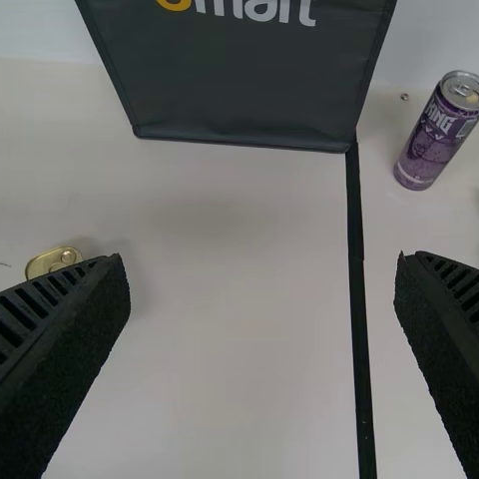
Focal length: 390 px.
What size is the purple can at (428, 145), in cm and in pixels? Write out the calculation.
Actual span ≈ 15.4 cm
Endpoints: (403, 185), (476, 75)
Apparent span = √((476 − 403)² + (185 − 75)²) = 132 px
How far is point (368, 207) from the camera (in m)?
0.509
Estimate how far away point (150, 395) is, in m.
0.396
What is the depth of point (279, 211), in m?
0.497
